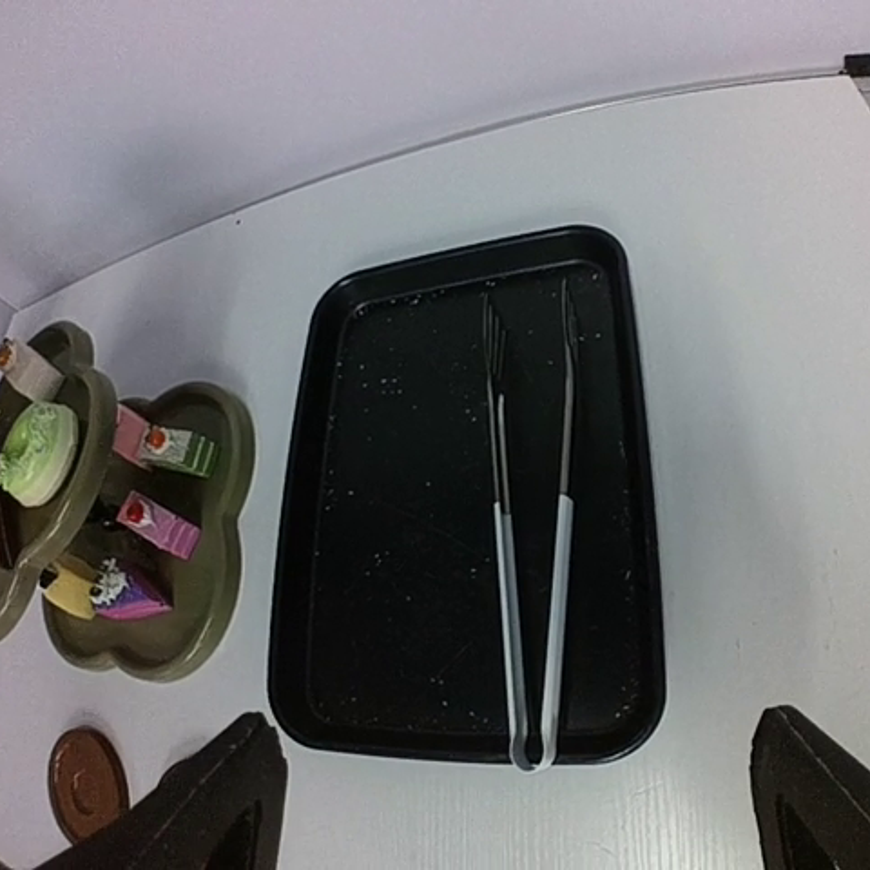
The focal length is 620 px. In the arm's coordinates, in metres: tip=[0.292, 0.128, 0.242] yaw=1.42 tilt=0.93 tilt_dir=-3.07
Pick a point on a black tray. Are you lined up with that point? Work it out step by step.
Black tray: at (386, 626)
Where the gripper would land, going straight down: (645, 720)
Offset right in the picture ≈ -0.157 m
Offset up in the picture ≈ 0.059 m
Picture right, in the arm's axes = (cos(yaw), sin(yaw)) = (cos(1.42), sin(1.42)) = (0.150, 0.989)
Picture up, in the arm's axes = (-sin(yaw), cos(yaw)) = (-0.989, 0.150)
Move = offset right × picture right + offset up × picture up = -0.157 × (0.150, 0.989) + 0.059 × (-0.989, 0.150) = (-0.082, -0.146) m
New position = tip + move = (0.292, 0.128) + (-0.082, -0.146) = (0.210, -0.018) m
Length of the move = √((-0.082)² + (-0.146)²) = 0.167 m
Lined up (within 0.02 m)? 0.167 ≥ 0.02, so no
